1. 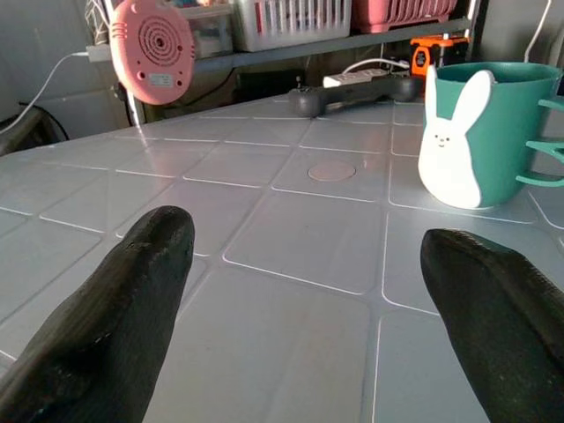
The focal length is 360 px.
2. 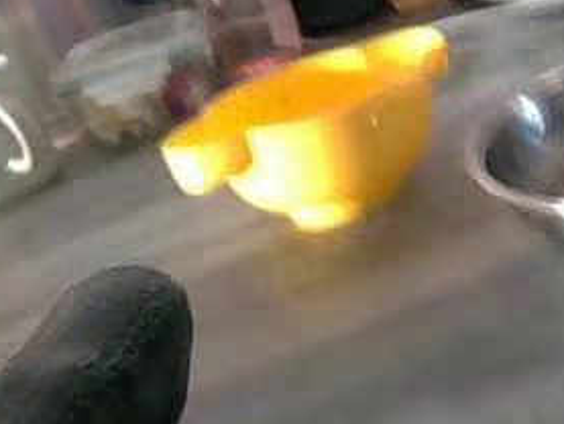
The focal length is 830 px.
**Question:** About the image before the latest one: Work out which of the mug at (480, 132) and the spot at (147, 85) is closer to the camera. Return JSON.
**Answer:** {"answer": "mug at (480, 132)"}

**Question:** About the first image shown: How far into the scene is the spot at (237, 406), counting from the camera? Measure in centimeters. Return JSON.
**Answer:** {"answer_cm": 15.3}

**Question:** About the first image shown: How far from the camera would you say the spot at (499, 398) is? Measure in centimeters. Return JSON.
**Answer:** {"answer_cm": 6.8}

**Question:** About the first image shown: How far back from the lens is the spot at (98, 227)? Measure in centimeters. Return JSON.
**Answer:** {"answer_cm": 30.9}

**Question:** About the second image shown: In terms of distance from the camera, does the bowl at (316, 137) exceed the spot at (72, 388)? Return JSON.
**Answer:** {"answer": true}

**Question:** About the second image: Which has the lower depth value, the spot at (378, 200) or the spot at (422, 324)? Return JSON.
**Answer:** {"answer": "spot at (422, 324)"}

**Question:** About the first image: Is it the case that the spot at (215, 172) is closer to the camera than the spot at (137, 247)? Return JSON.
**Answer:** {"answer": false}

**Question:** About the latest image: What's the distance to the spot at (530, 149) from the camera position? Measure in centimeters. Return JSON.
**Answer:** {"answer_cm": 34.0}

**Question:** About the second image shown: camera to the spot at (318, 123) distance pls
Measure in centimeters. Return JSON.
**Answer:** {"answer_cm": 33.5}

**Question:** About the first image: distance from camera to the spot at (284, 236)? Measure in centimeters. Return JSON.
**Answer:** {"answer_cm": 26.4}

